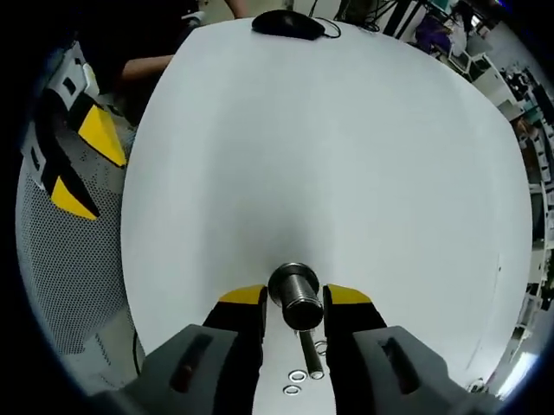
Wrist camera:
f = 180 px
**Question:** Has the slimmer pin at (309, 353) got more than 4.7 cm of space between it and the camera?
A) No
B) Yes
**Answer:** B) Yes

**Question:** does the camera sit more than 10 cm from the spot at (305, 263)
A) Yes
B) No
**Answer:** A) Yes

**Question:** Quick sanity check: the spot at (390, 282) more than 8 cm out from the camera?
A) Yes
B) No
**Answer:** A) Yes

